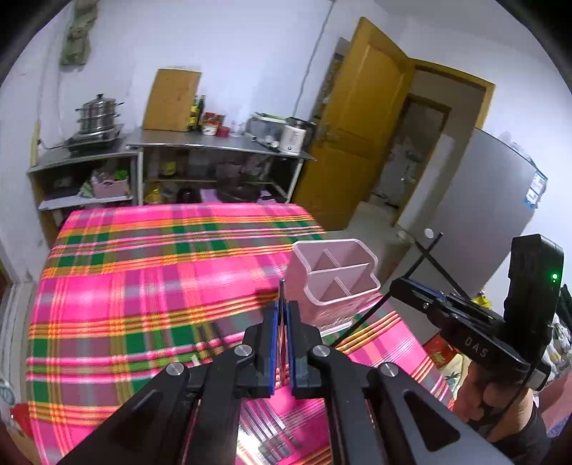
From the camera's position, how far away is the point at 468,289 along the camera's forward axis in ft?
2.700

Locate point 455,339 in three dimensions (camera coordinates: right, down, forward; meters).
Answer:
(0.116, 0.060, 0.105)

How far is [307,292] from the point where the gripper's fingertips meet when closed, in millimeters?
169

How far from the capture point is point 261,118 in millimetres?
1284

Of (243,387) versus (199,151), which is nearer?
(243,387)

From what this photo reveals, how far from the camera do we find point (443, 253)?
958 mm

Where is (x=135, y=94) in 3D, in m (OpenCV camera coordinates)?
(-0.979, -1.031, 0.924)

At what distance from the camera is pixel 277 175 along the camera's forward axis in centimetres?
171.5

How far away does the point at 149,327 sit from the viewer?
0.281m

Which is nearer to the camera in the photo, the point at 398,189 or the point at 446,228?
the point at 446,228

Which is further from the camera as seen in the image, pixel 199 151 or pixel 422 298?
pixel 199 151

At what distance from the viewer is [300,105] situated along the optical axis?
1539 mm

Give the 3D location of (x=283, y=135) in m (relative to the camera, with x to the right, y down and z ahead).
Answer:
(0.001, -0.730, 1.270)

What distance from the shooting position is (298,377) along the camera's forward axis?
0.066m

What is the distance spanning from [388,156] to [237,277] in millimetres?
3626

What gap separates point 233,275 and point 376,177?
3.362 meters

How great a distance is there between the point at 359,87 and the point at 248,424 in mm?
1862

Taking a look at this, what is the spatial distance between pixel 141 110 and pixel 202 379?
1.663 meters

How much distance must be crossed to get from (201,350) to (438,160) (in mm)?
3212

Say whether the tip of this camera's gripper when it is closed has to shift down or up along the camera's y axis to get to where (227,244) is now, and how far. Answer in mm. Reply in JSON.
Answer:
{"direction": "up", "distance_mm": 48}

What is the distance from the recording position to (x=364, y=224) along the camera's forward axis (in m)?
2.671

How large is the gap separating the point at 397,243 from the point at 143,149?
279.2 centimetres

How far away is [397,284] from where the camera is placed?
0.177 metres

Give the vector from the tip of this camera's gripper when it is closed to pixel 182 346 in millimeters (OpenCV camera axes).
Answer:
(-150, 109, 150)

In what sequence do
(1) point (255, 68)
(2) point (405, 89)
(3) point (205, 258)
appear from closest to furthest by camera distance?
(3) point (205, 258)
(1) point (255, 68)
(2) point (405, 89)

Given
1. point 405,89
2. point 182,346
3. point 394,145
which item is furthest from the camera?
point 394,145

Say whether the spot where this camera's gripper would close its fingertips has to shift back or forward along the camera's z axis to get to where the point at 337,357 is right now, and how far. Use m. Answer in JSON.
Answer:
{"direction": "back", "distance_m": 0.059}
